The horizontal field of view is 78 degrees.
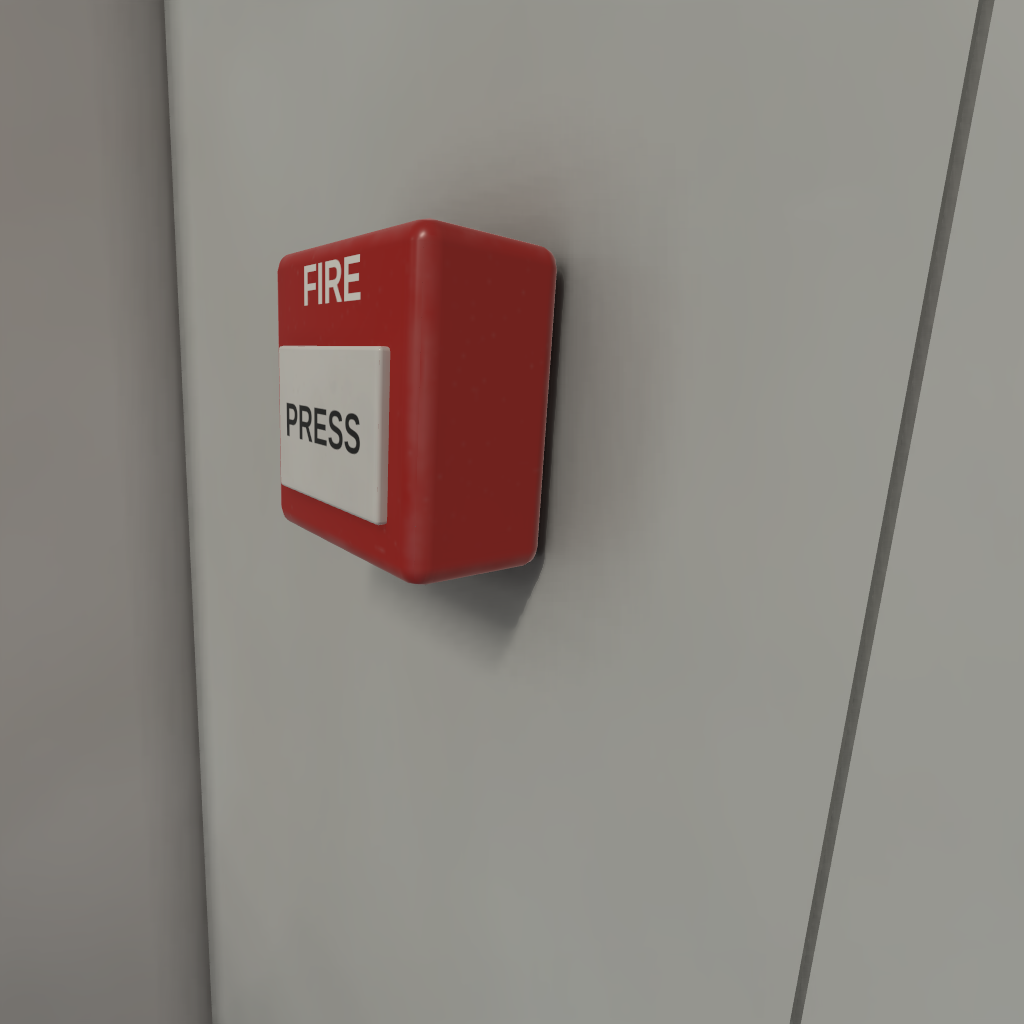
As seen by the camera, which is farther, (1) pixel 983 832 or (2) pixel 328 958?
(2) pixel 328 958

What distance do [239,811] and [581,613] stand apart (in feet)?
1.306

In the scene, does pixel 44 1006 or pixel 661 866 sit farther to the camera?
pixel 44 1006

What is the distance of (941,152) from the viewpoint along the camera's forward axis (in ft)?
0.342

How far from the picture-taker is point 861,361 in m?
0.116

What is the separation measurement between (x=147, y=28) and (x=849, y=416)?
516 millimetres

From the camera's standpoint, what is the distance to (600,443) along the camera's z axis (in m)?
0.166

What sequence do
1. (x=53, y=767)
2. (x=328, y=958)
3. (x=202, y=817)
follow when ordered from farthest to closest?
(x=202, y=817)
(x=53, y=767)
(x=328, y=958)

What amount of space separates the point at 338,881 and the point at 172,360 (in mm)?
365

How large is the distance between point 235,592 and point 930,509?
401 millimetres

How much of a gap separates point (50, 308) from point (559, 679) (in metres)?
0.424

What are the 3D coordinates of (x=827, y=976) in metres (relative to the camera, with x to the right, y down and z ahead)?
(0.066, 0.097, 0.132)

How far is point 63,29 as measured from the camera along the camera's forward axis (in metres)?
0.387

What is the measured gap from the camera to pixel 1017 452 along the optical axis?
100 mm

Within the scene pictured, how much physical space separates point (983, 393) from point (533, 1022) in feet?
0.752

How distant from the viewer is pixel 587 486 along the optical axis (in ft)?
0.560

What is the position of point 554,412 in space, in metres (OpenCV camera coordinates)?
(0.012, -0.028, 0.178)

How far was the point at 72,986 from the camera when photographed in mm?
499

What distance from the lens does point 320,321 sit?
0.179 m

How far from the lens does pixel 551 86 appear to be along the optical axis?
0.550 ft

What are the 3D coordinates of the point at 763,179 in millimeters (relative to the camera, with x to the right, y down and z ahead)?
(51, -67, 127)

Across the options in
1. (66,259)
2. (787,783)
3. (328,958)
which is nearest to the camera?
(787,783)

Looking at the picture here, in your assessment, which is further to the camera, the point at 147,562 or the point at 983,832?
the point at 147,562
